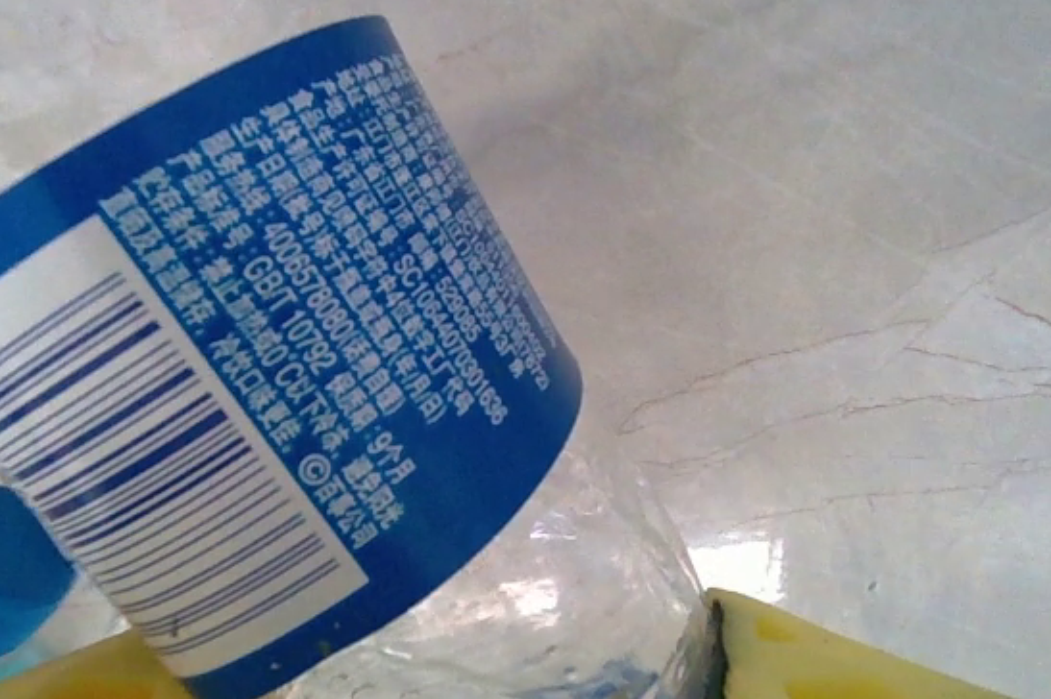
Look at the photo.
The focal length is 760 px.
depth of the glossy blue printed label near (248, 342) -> It's about 6.1 cm away.
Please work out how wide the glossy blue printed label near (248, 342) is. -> 5.1 cm
